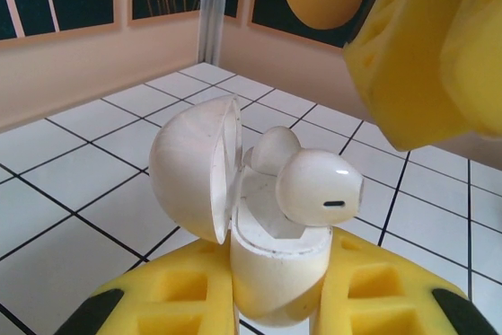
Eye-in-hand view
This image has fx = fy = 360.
If the seated earbud at <319, 187> is pushed straight away from the lid, which way does the seated earbud at <319, 187> slide in the image, right or left?
=> Right
To slide the lid away from the seated earbud at <319, 187>, which way should I push it, left or right, from the camera's view?
=> Left
